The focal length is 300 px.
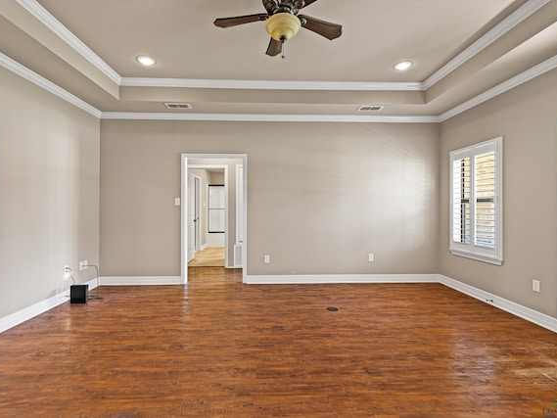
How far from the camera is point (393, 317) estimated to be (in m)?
3.46

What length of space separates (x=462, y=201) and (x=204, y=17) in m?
4.15

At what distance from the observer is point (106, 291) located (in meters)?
4.41

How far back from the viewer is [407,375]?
2.27 m

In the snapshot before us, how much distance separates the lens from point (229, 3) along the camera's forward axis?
259cm

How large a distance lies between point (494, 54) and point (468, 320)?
280 centimetres

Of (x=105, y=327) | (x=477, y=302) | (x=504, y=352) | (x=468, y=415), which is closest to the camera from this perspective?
(x=468, y=415)

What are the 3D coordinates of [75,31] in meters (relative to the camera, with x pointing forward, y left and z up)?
(2.95, 1.99, 1.74)

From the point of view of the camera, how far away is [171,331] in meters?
3.04

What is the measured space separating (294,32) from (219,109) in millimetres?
2375

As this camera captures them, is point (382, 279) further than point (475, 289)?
Yes

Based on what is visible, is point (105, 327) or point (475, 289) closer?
point (105, 327)

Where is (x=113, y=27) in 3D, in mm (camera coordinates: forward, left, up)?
(2906, 1601, 1750)

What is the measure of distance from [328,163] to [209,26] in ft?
8.86

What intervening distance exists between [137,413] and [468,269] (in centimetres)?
440

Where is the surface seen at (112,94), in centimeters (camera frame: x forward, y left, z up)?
(391, 217, 149)

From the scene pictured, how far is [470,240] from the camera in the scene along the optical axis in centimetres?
432

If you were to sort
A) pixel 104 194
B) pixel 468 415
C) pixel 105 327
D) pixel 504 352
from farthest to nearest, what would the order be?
pixel 104 194
pixel 105 327
pixel 504 352
pixel 468 415

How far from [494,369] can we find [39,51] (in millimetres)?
4762

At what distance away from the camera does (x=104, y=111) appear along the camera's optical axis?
4604 mm

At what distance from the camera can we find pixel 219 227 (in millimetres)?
9566

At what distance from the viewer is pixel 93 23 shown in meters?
2.82

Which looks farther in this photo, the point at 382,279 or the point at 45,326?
the point at 382,279
